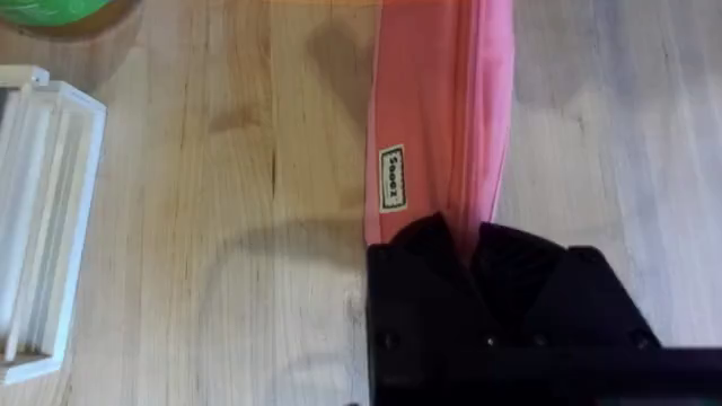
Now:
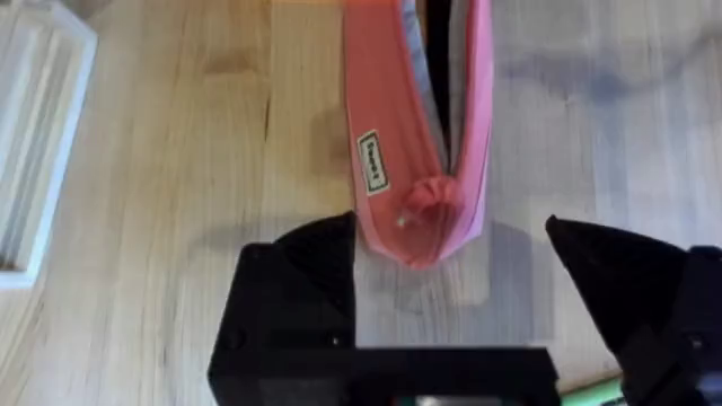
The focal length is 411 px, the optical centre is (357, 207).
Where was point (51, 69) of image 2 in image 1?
[60, 148]
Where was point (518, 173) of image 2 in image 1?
[541, 202]
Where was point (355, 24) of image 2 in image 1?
moved
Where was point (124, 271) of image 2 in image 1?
[146, 343]
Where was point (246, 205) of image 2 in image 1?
[262, 264]
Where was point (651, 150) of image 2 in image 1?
[683, 163]
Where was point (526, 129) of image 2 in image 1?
[544, 155]
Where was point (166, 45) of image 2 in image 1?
[169, 110]
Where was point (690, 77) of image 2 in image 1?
[717, 80]
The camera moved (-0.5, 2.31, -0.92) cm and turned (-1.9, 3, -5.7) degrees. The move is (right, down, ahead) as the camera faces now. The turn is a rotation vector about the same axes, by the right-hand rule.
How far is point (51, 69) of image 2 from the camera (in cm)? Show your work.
In image 1: (60, 148)
Lens distortion: small
Corrected for the turn = (60, 148) rotated by (1.9, -3, 5.7) degrees = (32, 100)
Disparity in y = 100 − 69 = 31 px
Pixels from centre = 100 − 207 = -107 px
Depth = (focal length × move down − pixels from centre × move ahead) / disparity = (411 × 2.31 − (-107) × (-0.92)) / 31 = (949.41 − 98.44) / 31 = 850.97 / 31 = 27.5 cm
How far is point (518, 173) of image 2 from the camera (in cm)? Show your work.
In image 1: (541, 202)
Lens distortion: small
Corrected for the turn = (541, 202) rotated by (1.9, -3, 5.7) degrees = (516, 205)
Disparity in y = 205 − 173 = 32 px
Pixels from centre = 205 − 207 = -2 px
Depth = (focal length × move down − pixels from centre × move ahead) / disparity = (411 × 2.31 − (-2) × (-0.92)) / 32 = (949.41 − 1.84) / 32 = 947.57 / 32 = 29.6 cm
